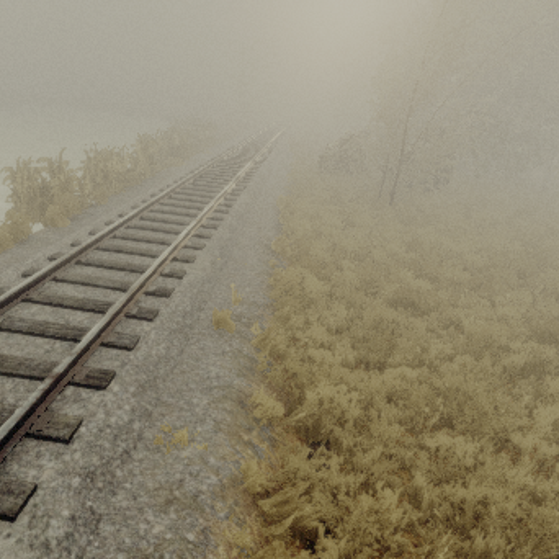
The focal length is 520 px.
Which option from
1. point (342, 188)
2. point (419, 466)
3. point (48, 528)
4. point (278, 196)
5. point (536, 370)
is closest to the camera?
point (48, 528)

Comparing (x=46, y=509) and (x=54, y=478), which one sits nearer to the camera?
(x=46, y=509)

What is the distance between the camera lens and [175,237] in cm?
1183

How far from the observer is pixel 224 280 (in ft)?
32.8

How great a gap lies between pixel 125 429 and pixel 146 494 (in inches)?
35.0

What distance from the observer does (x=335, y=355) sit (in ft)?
25.3

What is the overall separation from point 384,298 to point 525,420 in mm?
4318

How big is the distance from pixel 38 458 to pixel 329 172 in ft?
83.6

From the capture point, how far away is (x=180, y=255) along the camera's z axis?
10352 mm

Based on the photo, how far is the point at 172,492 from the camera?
4361 mm

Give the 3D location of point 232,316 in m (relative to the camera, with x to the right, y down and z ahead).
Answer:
(-0.78, 0.62, 8.37)

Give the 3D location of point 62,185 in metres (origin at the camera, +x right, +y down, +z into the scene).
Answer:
(-5.76, -2.44, 13.63)

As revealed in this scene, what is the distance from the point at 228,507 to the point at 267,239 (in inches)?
386

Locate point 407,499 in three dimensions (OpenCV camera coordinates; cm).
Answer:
(138, 241, 564)

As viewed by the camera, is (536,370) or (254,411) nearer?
(254,411)

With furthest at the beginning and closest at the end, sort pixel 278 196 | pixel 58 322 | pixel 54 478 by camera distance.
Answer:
pixel 278 196, pixel 58 322, pixel 54 478

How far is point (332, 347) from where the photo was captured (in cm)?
831

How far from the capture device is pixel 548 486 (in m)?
5.63

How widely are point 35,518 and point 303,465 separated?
2632 millimetres

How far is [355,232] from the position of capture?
15825mm

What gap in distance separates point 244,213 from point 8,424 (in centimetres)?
1185

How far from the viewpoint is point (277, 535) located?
454 centimetres

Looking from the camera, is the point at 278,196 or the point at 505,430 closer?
the point at 505,430
